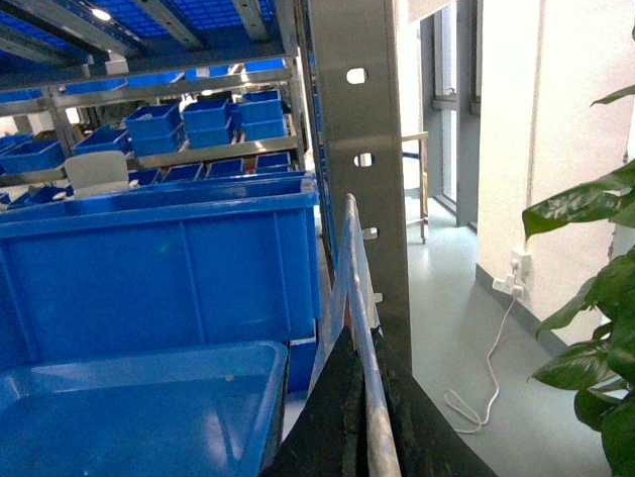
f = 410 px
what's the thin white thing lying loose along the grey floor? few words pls a white cable
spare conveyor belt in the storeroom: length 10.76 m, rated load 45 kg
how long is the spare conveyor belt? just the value 10.76 m
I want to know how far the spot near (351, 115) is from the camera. 25.2 cm, roughly.
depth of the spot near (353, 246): 12.7 cm.
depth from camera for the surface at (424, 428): About 6.6 cm.
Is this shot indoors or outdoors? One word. Indoors
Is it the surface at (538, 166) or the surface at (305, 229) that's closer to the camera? The surface at (305, 229), by the look of it.
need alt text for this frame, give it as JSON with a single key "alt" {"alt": "Blue plastic bins on and in front of a metal rack, with a grey floor and green leaves at the right"}
